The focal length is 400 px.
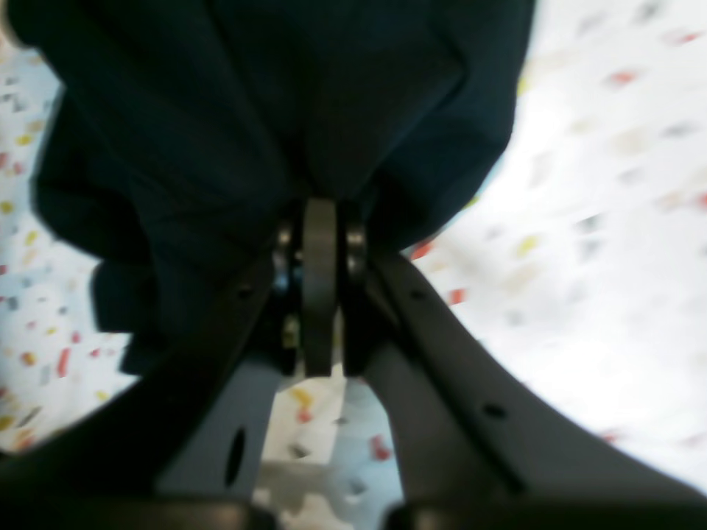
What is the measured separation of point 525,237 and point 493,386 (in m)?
0.13

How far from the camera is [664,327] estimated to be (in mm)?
164

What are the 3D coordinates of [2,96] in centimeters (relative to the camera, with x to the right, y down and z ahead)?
(-25.2, -12.1, 27.2)

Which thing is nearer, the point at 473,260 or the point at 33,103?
the point at 473,260

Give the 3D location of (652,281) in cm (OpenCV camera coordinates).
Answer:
(11.6, 0.6, 16.4)

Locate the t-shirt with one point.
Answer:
[269, 96]

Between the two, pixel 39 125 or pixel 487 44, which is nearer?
pixel 487 44

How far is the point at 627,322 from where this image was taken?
167 mm

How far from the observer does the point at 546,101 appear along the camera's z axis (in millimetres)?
173

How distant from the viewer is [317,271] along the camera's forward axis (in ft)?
0.31

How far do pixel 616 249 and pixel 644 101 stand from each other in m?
0.06

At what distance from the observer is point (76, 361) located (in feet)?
0.84

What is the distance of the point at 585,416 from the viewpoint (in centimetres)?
17.1

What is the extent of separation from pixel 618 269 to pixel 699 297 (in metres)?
0.03

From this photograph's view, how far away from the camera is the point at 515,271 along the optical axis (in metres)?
0.18

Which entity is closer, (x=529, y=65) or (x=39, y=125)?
(x=529, y=65)

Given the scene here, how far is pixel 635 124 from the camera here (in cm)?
16.4

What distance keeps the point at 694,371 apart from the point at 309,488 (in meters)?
0.18
